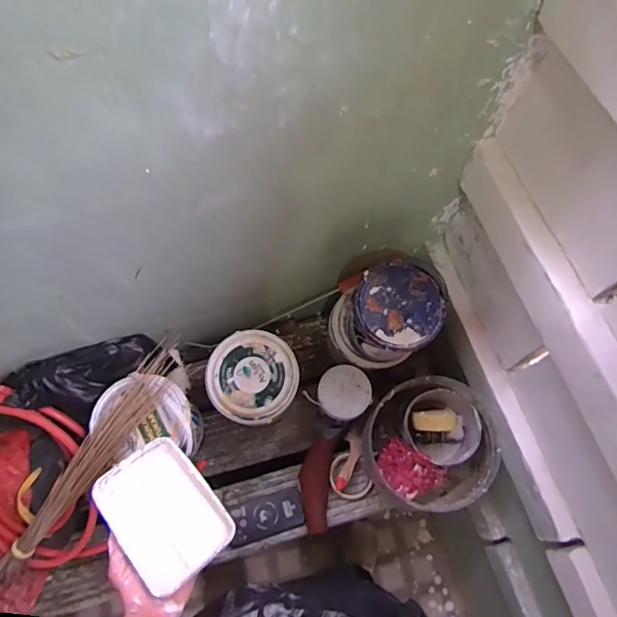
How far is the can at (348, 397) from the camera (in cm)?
99.3
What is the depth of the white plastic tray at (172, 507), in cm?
57.8
